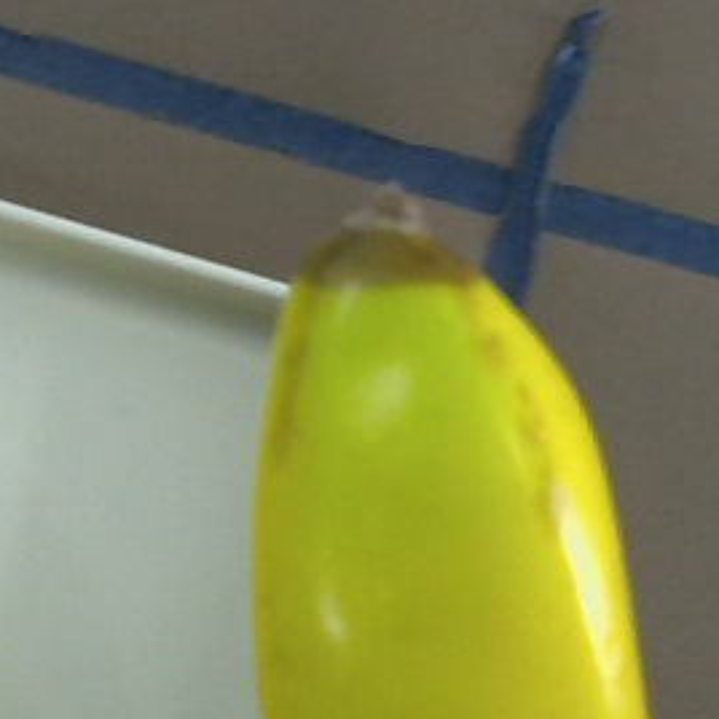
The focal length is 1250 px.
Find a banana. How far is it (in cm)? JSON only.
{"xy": [449, 677], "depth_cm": 12.7}
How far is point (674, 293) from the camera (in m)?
0.246
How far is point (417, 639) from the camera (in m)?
0.129
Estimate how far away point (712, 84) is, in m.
0.248
